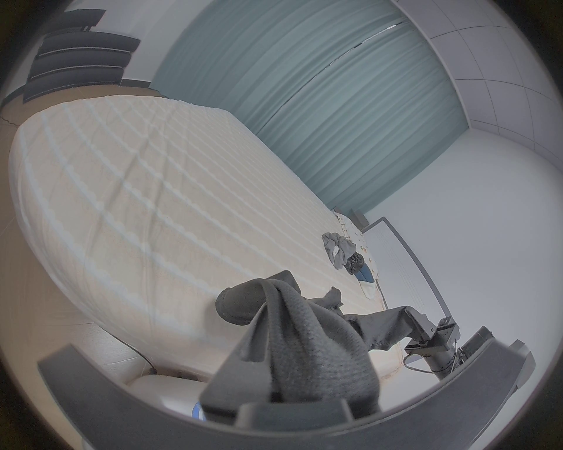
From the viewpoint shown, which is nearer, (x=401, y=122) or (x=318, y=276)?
(x=318, y=276)

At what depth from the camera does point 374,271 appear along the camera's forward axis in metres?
1.217

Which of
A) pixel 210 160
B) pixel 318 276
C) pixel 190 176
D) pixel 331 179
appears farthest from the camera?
pixel 331 179

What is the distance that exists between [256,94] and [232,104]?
10.45 inches

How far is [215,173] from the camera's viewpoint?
0.444m

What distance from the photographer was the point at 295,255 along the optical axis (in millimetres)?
514

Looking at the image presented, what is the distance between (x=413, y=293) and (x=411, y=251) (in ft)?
1.311

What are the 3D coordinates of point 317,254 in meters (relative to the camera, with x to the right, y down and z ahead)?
(0.162, 0.132, 0.655)

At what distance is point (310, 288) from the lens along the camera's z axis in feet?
1.521

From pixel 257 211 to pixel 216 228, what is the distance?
0.628 ft

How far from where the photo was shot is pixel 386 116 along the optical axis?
4.039 feet

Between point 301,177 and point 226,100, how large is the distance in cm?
120.3

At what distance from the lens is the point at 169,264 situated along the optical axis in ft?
0.674

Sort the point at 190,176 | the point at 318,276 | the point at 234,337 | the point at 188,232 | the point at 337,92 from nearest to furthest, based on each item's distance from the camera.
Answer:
the point at 234,337 < the point at 188,232 < the point at 190,176 < the point at 318,276 < the point at 337,92

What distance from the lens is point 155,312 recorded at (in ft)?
0.503

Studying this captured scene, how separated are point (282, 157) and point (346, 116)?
0.832 meters

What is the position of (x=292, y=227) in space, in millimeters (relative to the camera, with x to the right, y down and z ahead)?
(50, 12, 629)

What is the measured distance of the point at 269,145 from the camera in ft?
5.059

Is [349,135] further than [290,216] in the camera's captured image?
Yes

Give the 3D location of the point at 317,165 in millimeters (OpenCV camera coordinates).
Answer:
(418, -673, 1629)

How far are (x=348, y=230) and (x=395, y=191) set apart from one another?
1.065 m

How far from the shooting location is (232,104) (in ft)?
4.269

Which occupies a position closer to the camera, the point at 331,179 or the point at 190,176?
the point at 190,176
